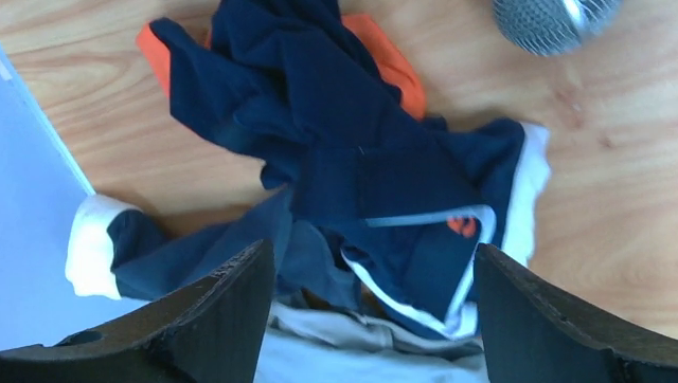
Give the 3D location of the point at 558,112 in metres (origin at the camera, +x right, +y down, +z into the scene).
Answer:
(0.117, -0.042, 0.234)

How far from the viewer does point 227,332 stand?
10.2cm

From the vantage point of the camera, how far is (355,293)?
0.993 ft

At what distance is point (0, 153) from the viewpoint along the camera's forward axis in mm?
339

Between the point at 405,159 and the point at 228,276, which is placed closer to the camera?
the point at 228,276

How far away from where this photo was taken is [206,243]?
0.295 meters

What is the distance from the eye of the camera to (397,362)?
0.303 meters

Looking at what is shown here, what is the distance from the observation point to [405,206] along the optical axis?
19.7cm

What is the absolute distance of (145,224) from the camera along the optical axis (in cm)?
33.1

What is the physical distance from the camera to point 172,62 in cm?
24.0

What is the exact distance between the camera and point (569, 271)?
11.03 inches

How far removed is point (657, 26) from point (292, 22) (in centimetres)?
16.9

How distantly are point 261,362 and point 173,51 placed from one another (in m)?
0.232

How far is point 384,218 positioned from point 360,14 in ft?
0.365

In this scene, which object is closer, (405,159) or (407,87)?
(405,159)

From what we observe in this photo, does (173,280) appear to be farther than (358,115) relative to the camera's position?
Yes

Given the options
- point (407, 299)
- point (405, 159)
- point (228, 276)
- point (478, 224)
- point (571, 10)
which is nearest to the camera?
point (228, 276)

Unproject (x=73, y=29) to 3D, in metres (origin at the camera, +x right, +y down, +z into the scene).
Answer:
(-0.157, -0.097, 0.285)

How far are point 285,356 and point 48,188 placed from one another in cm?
21.8

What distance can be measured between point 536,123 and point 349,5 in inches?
4.61

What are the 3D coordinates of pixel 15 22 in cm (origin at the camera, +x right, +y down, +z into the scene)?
(-19.5, -10.2, 29.4)

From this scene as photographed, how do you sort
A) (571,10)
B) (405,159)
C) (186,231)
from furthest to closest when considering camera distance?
(186,231) > (405,159) > (571,10)

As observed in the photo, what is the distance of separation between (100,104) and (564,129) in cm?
28.5
